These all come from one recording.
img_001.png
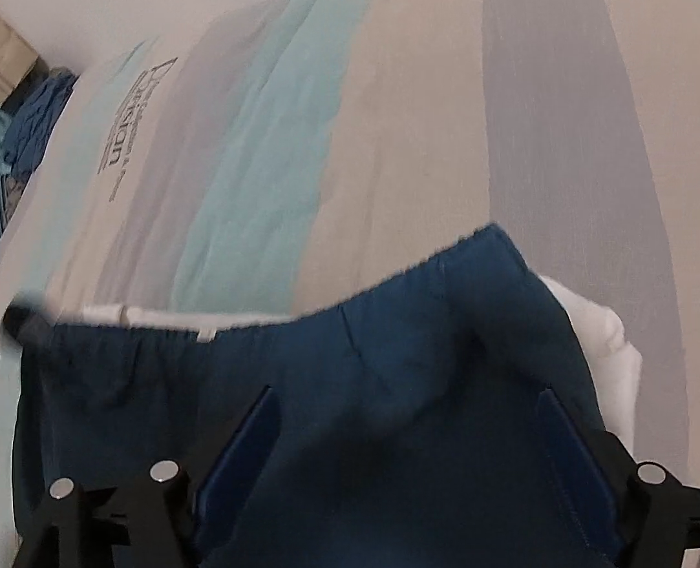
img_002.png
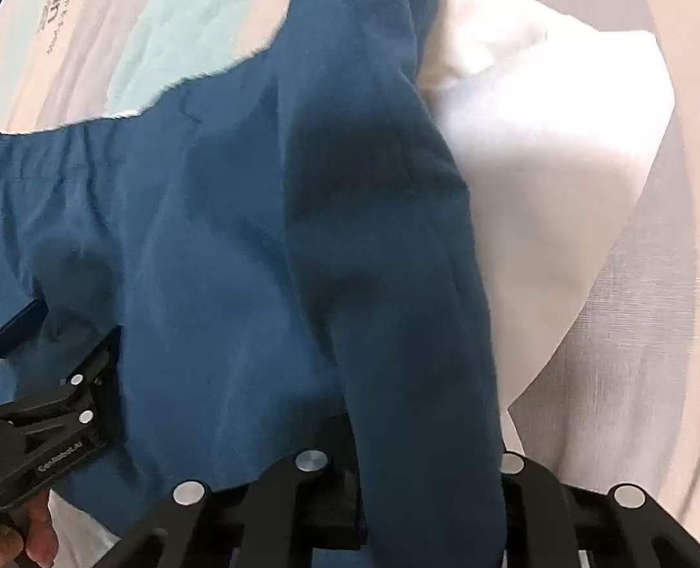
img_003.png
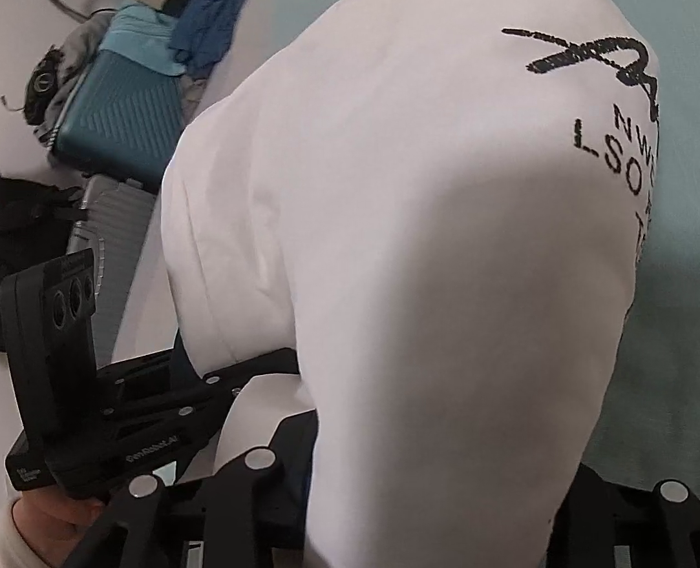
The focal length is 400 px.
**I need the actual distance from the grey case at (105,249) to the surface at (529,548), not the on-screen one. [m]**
0.879

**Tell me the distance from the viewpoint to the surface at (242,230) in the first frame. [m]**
0.326

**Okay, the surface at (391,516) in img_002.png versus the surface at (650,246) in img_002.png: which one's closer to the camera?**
surface at (391,516) in img_002.png

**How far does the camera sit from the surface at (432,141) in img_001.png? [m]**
0.303

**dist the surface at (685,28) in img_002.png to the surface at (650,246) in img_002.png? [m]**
0.151

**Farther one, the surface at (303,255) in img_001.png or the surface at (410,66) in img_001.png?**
surface at (410,66) in img_001.png

